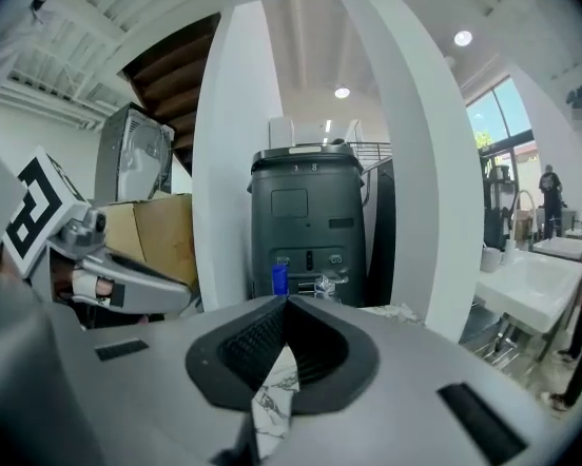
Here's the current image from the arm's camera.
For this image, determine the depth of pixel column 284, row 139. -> 1623 millimetres.
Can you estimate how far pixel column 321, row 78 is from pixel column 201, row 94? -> 5041 millimetres.
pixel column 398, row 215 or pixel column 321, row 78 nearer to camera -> Pixel column 398, row 215.
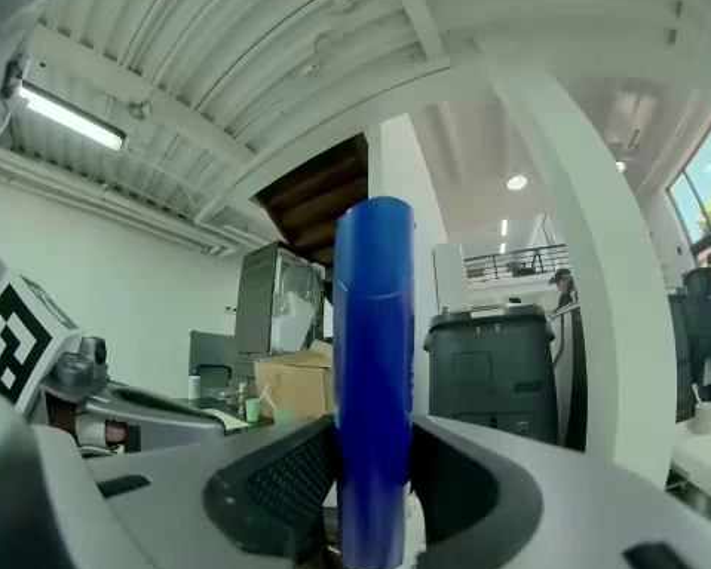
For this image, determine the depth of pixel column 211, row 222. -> 2481 millimetres.
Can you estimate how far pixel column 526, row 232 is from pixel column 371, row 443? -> 6730 millimetres.
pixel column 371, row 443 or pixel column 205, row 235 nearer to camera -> Pixel column 371, row 443.
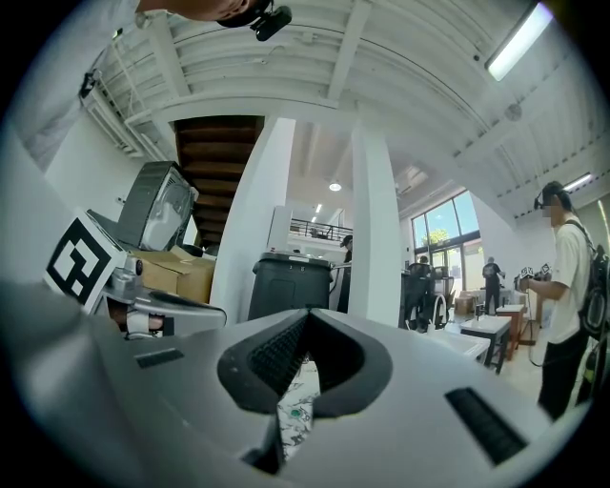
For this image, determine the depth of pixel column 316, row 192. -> 5903 millimetres.
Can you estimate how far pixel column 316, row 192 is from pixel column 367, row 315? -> 5769 millimetres.
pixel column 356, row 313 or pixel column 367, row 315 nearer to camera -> Pixel column 367, row 315.
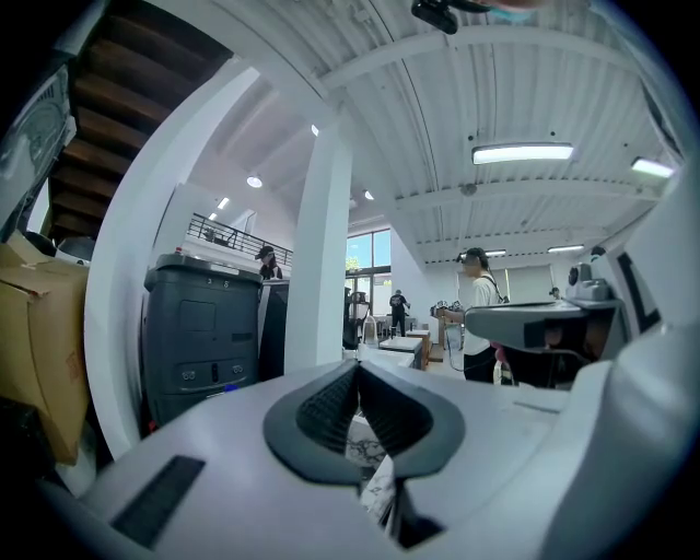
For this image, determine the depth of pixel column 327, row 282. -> 804 millimetres.
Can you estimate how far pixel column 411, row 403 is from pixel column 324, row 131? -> 1638 millimetres.
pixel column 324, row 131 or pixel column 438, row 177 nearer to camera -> Pixel column 324, row 131.
